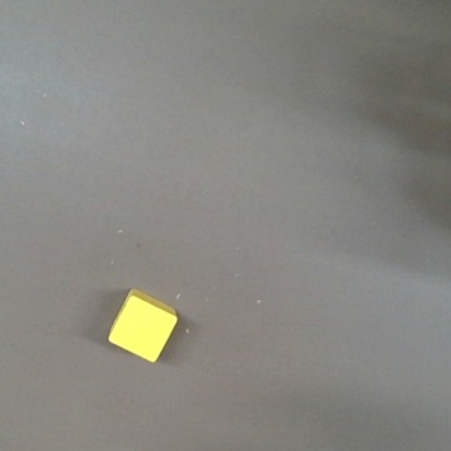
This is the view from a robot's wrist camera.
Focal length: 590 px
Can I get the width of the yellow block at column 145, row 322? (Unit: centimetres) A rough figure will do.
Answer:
5
